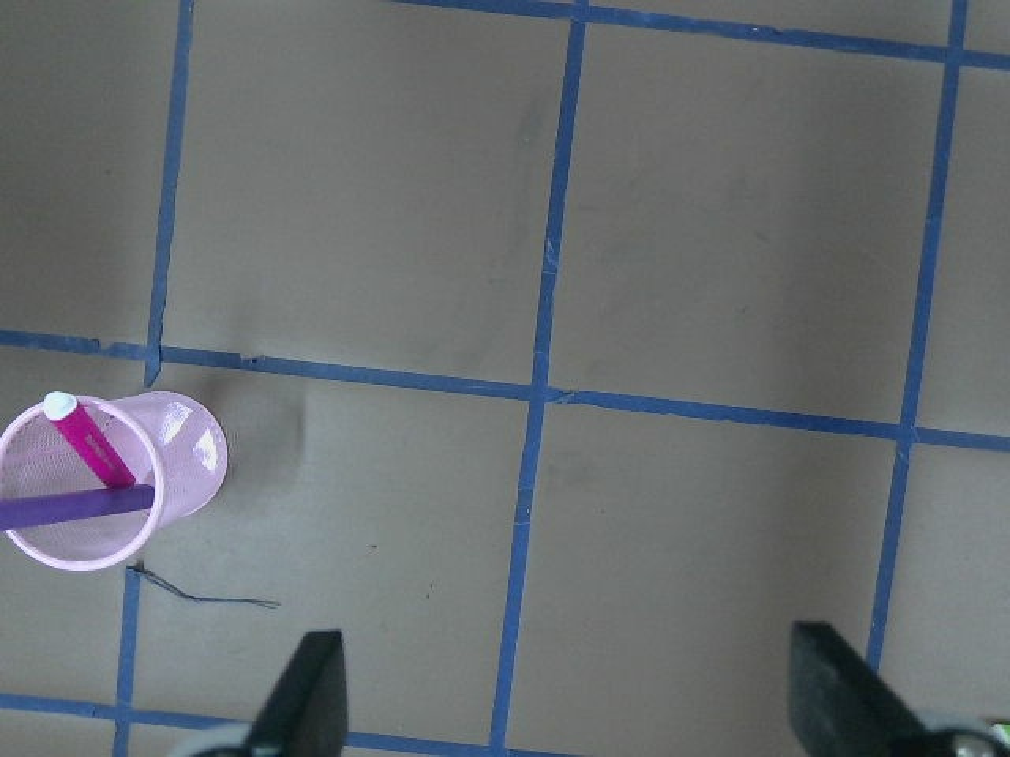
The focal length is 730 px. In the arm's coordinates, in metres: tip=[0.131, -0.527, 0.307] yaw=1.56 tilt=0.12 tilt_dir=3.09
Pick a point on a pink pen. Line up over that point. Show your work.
Pink pen: pixel (60, 406)
Going straight down, the gripper lands at: (527, 473)
Error right in the picture ≈ -0.229 m
Error up in the picture ≈ 0.052 m
Picture right, in the arm's axes = (cos(yaw), sin(yaw)) = (cos(1.56), sin(1.56)) = (0.011, 1.000)
Picture up, in the arm's axes = (-sin(yaw), cos(yaw)) = (-1.000, 0.011)
Move = error right × picture right + error up × picture up = -0.229 × (0.011, 1.000) + 0.052 × (-1.000, 0.011) = (-0.055, -0.228) m
Target = tip + move = (0.131, -0.527) + (-0.055, -0.228) = (0.076, -0.755) m
Distance to move = √((-0.055)² + (-0.228)²) = 0.235 m
Lined up already (within 0.02 m)? 0.235 ≥ 0.02, so no
